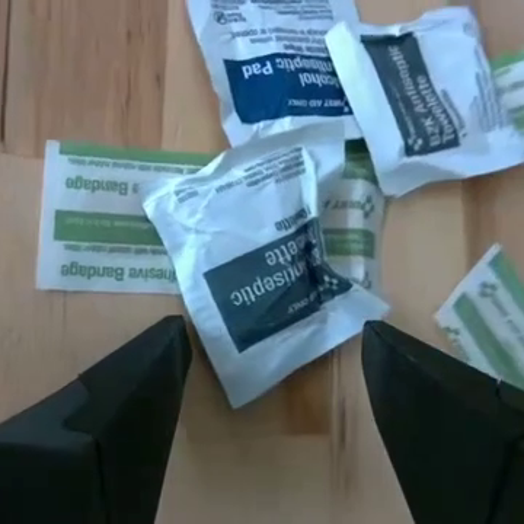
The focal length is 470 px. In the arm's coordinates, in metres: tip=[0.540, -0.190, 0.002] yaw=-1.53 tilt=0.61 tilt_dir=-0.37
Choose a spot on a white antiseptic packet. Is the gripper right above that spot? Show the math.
White antiseptic packet: at (262, 277)
Spot straight below the gripper: (278, 348)
Gap right in the picture ≈ -0.005 m
Gap up in the picture ≈ 0.016 m
Picture right, in the arm's axes = (cos(yaw), sin(yaw)) = (cos(-1.53), sin(-1.53)) = (0.041, -0.999)
Picture up, in the arm's axes = (-sin(yaw), cos(yaw)) = (0.999, 0.041)
Move = gap right × picture right + gap up × picture up = -0.005 × (0.041, -0.999) + 0.016 × (0.999, 0.041) = (0.016, 0.006) m
Target = tip + move = (0.540, -0.190) + (0.016, 0.006) = (0.556, -0.184) m
Distance to move = √(0.016² + 0.006²) = 0.017 m
Lined up (within 0.02 m)? 0.017 < 0.02, so yes
